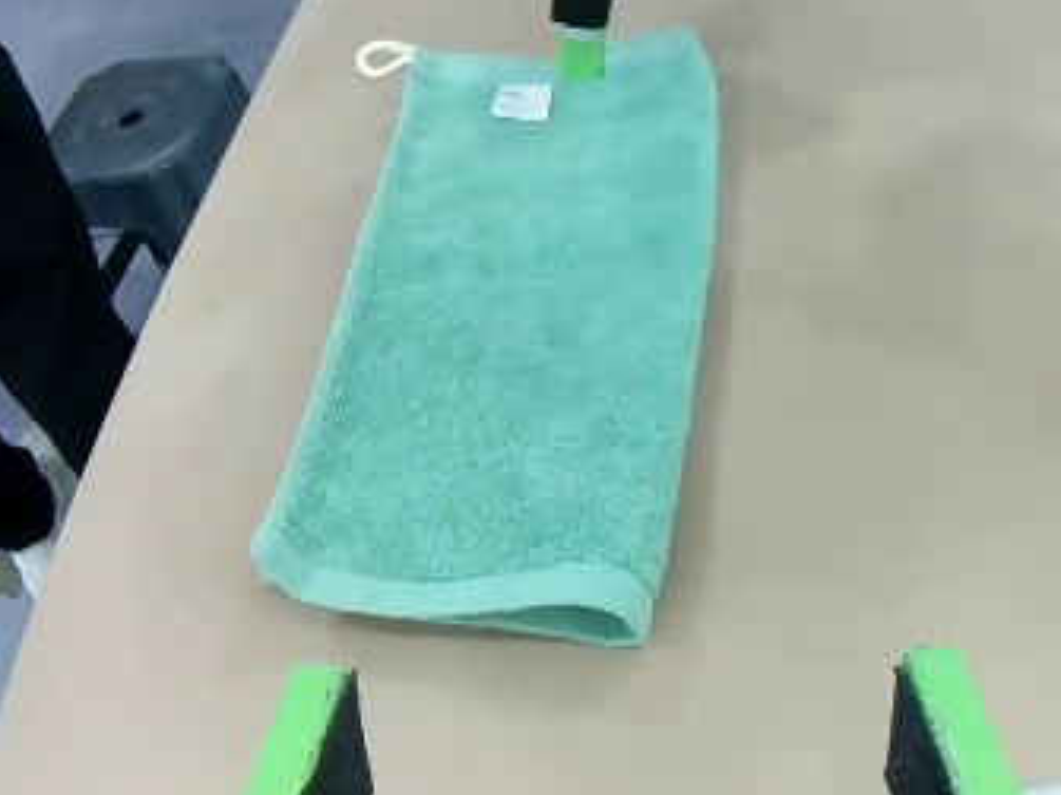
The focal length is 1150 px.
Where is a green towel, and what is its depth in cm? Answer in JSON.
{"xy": [492, 435], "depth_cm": 49.0}
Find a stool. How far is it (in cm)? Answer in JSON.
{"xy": [140, 134], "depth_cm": 141.7}
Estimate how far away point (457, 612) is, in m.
0.42
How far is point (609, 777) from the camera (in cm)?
39.5
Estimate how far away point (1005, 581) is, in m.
0.43
